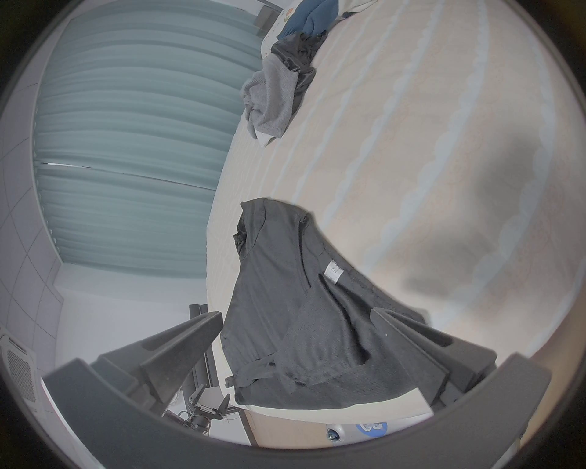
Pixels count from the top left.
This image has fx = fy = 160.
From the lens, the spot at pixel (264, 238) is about 12 inches away.
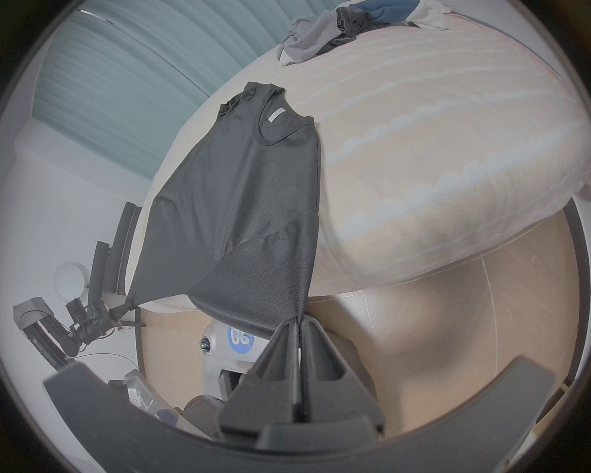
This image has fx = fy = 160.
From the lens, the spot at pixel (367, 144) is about 5 inches away.
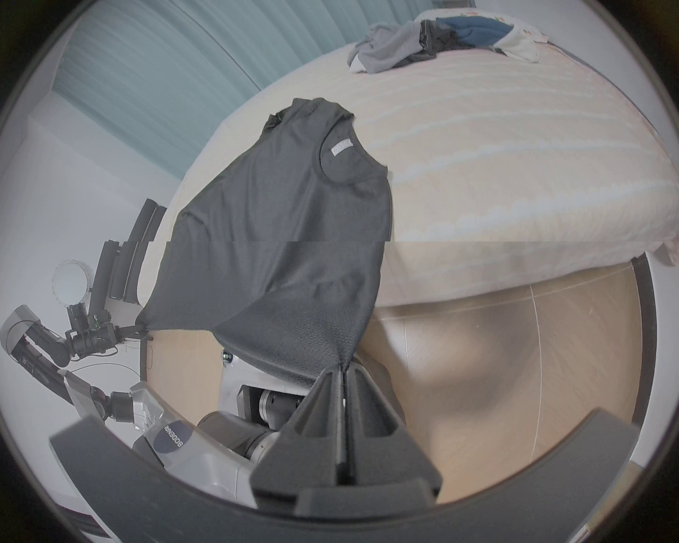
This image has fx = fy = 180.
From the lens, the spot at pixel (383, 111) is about 9 inches away.
